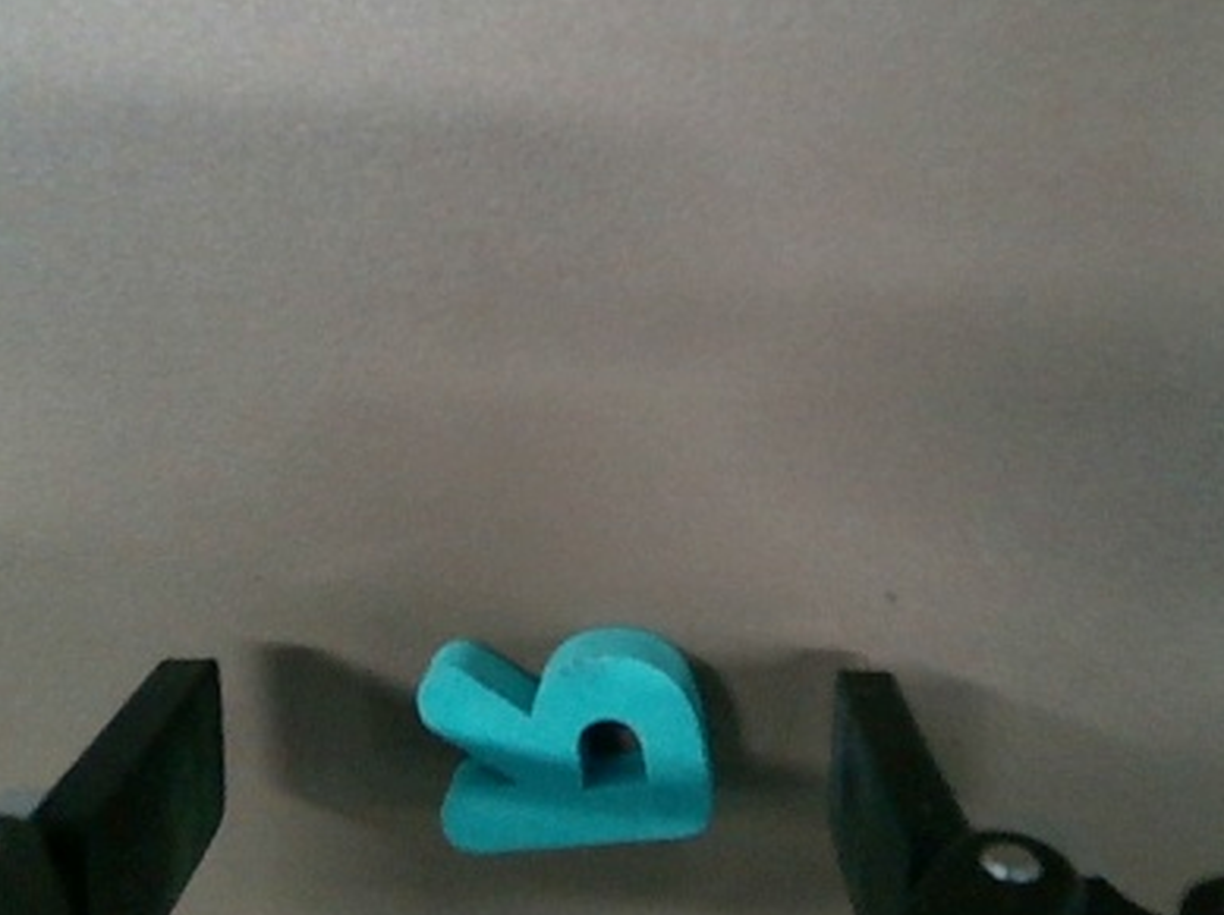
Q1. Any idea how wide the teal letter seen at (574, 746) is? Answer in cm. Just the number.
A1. 3.0

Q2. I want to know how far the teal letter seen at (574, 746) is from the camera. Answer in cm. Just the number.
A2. 14.7

